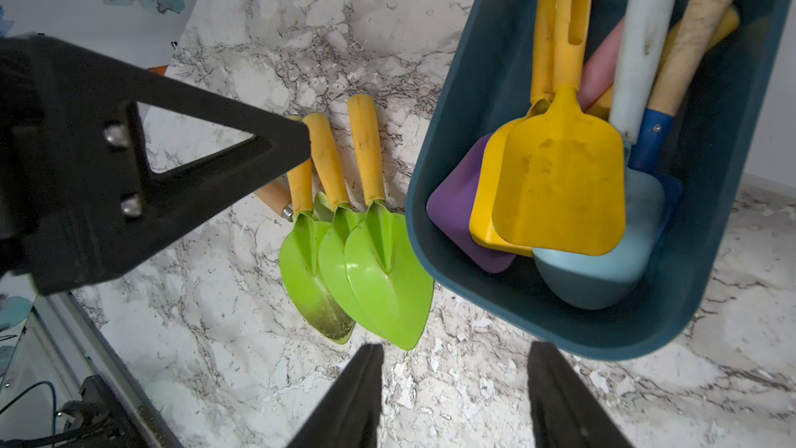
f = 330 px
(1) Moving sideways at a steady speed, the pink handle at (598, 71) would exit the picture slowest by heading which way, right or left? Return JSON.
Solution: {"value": "left"}
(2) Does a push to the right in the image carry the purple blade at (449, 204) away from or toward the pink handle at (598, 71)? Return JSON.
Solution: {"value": "toward"}
